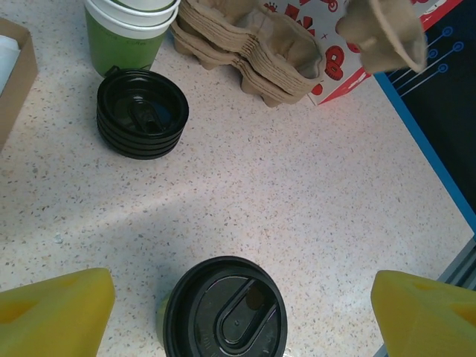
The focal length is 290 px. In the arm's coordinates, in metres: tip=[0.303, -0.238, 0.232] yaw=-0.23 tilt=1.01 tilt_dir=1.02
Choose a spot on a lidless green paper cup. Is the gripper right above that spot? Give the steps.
Lidless green paper cup: pixel (120, 44)
Where the gripper would land: (136, 307)
Offset right in the image ≈ -0.065 m
Offset up in the image ≈ 0.226 m
Image right, in the arm's axes = (cos(yaw), sin(yaw)) = (cos(-0.23), sin(-0.23)) = (0.974, -0.228)
Image up, in the arm's axes = (-sin(yaw), cos(yaw)) = (0.228, 0.974)
Move = offset right × image right + offset up × image up = -0.065 × (0.974, -0.228) + 0.226 × (0.228, 0.974) = (-0.012, 0.235) m
New position = tip + move = (0.303, -0.238) + (-0.012, 0.235) = (0.291, -0.003) m
Distance to move = √((-0.012)² + 0.235²) = 0.235 m
Lined up (within 0.02 m)? 0.235 ≥ 0.02, so no
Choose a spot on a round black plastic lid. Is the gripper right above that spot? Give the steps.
Round black plastic lid: pixel (139, 102)
Where the gripper would land: (136, 307)
Offset right in the image ≈ -0.036 m
Offset up in the image ≈ 0.198 m
Image right, in the arm's axes = (cos(yaw), sin(yaw)) = (cos(-0.23), sin(-0.23)) = (0.974, -0.228)
Image up, in the arm's axes = (-sin(yaw), cos(yaw)) = (0.228, 0.974)
Move = offset right × image right + offset up × image up = -0.036 × (0.974, -0.228) + 0.198 × (0.228, 0.974) = (0.010, 0.201) m
New position = tip + move = (0.303, -0.238) + (0.010, 0.201) = (0.313, -0.037) m
Distance to move = √(0.010² + 0.201²) = 0.201 m
Lined up (within 0.02 m)? 0.201 ≥ 0.02, so no
